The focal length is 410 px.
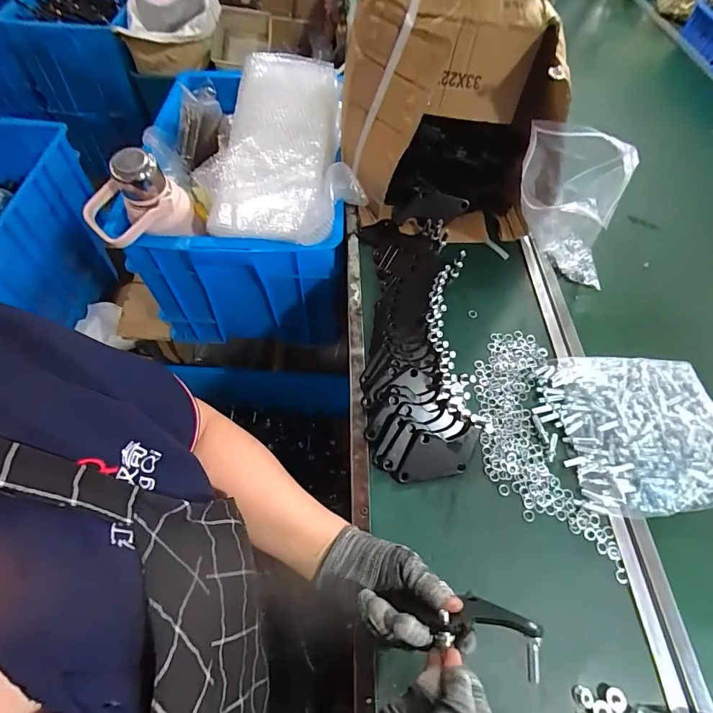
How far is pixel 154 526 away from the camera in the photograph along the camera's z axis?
24.3 cm

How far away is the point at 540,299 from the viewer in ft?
2.044

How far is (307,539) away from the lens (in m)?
0.379

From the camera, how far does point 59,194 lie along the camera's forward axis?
3.479ft

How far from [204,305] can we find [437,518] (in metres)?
0.563

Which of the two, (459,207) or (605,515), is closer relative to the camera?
(605,515)

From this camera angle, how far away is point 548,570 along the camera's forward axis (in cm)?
43.4

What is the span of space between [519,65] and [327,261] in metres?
0.380

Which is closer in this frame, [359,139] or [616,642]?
[616,642]

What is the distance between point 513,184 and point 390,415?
431mm

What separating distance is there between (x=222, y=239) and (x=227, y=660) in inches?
21.65

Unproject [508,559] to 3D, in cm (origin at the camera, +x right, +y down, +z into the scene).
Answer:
(16.3, 21.9, 44.0)

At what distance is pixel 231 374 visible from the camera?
1.054m

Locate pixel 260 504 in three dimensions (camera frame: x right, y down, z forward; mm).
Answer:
(-90, 138, 381)

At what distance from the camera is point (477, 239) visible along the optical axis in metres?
0.690

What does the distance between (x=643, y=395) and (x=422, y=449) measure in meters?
0.292

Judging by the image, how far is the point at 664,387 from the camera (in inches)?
20.53

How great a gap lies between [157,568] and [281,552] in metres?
0.172

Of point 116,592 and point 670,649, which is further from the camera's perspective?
point 670,649

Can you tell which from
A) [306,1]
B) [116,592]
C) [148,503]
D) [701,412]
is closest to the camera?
[116,592]

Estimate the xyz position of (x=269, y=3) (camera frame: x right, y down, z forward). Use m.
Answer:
(-0.396, -1.610, 1.862)

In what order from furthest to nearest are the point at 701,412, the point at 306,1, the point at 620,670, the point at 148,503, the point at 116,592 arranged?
the point at 306,1 → the point at 701,412 → the point at 620,670 → the point at 148,503 → the point at 116,592

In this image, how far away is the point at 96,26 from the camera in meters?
1.474
